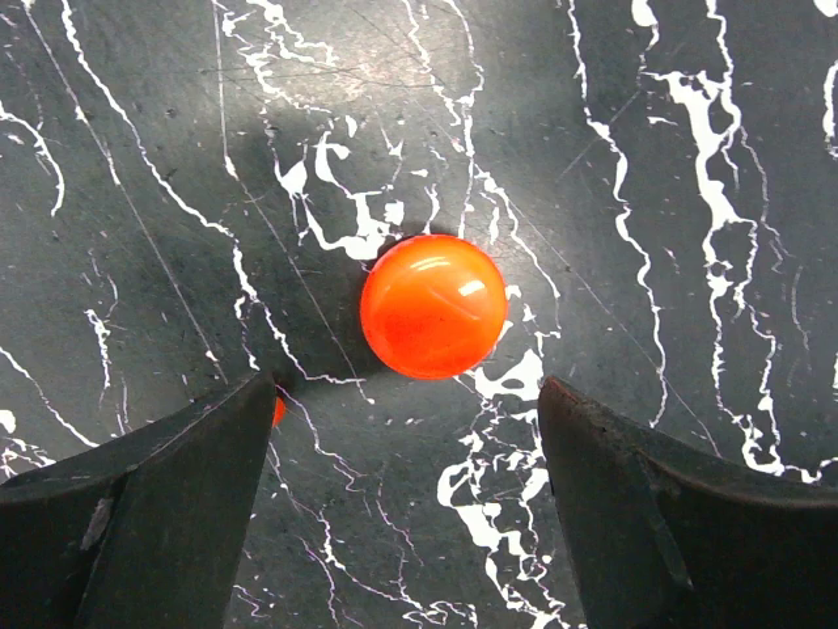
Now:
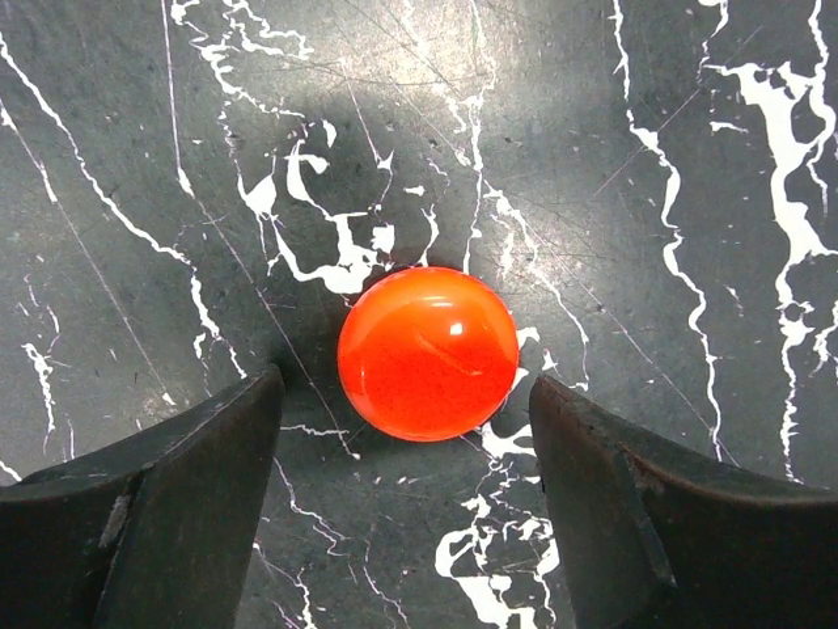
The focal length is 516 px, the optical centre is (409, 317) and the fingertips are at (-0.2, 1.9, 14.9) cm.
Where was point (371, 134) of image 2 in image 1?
[384, 126]
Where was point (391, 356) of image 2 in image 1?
[407, 308]
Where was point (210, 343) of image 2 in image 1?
[248, 305]
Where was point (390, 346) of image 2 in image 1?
[407, 300]
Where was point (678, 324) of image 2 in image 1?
[629, 280]
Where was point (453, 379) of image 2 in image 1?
[456, 328]
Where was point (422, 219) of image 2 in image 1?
[425, 196]
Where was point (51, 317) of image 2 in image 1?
[111, 286]
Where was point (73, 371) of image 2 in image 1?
[129, 333]
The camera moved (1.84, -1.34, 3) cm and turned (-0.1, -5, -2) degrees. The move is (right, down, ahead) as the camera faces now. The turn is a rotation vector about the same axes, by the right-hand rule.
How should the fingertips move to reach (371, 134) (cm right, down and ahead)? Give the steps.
Match in image 1: (384, 126)
Lens distortion: small
Corrected for the turn = (384, 126) rotated by (0.1, 5, 2) degrees = (436, 125)
Parallax in x = 436 - 371 = 65 px
Pixels from centre = 436 - 409 = 27 px
Depth = (focal length * move right - pixels from centre * move ahead) / parallax = (516 * 1.84 - 27 * 3) / 65 = (949.44 - 81) / 65 = 868.44 / 65 = 13.4 cm
Right of the camera = (x - centre x) * depth / focal length = (371 - 409) * 13.4 / 516 = -1.0 cm
Down from the camera = (y - centre y) * depth / focal length = (134 - 317) * 13.4 / 516 = -4.8 cm
Offset = (right, down, depth) - fingertips = (-1.0, -4.8, 13.4) - (-0.2, 1.9, 14.9) = (-0.8, -6.7, -1.5) cm
Between the fingers? no
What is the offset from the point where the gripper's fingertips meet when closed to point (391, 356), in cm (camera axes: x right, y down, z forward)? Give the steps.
Match in image 1: (407, 308)
Lens distortion: small
Corrected for the turn = (407, 308) rotated by (0.1, 5, 2) degrees = (452, 308)
Parallax in x = 452 - 391 = 61 px
Pixels from centre = 452 - 409 = 43 px
Depth = (focal length * move right - pixels from centre * move ahead) / parallax = (516 * 1.84 - 43 * 3) / 61 = (949.44 - 129) / 61 = 820.44 / 61 = 13.4 cm
Right of the camera = (x - centre x) * depth / focal length = (391 - 409) * 13.4 / 516 = -0.5 cm
Down from the camera = (y - centre y) * depth / focal length = (356 - 317) * 13.4 / 516 = 1.0 cm
Offset = (right, down, depth) - fingertips = (-0.5, 1.0, 13.4) - (-0.2, 1.9, 14.9) = (-0.3, -0.9, -1.5) cm
Between the fingers? maybe
